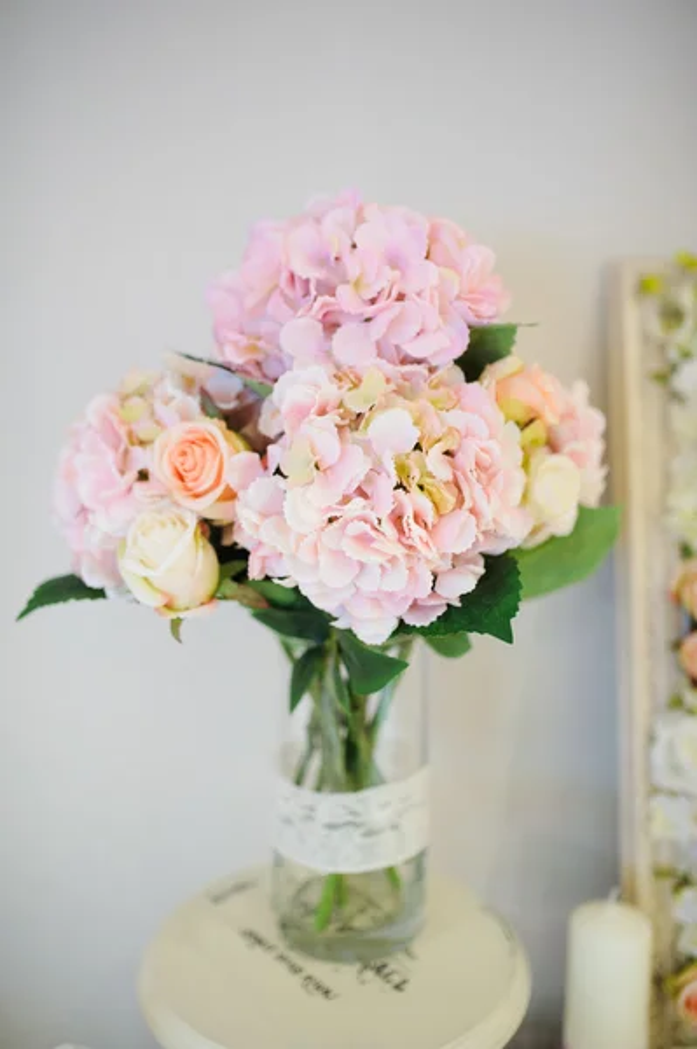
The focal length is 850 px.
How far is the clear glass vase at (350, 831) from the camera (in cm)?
81.7
